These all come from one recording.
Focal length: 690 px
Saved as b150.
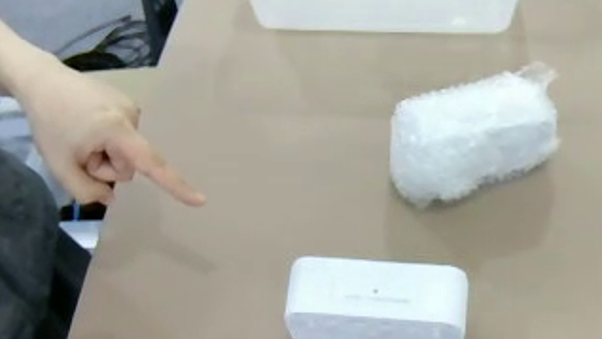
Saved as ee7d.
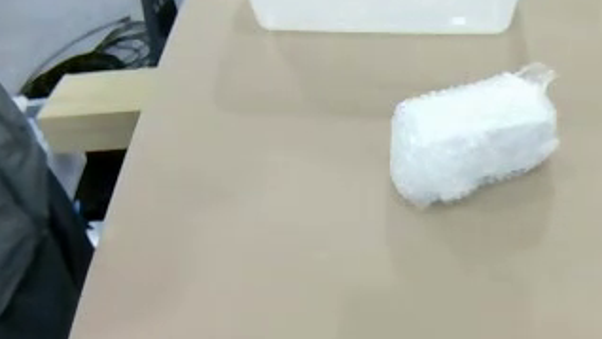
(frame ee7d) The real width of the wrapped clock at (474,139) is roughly 9.1 cm.
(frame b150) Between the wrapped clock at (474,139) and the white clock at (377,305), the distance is 17.7 cm.
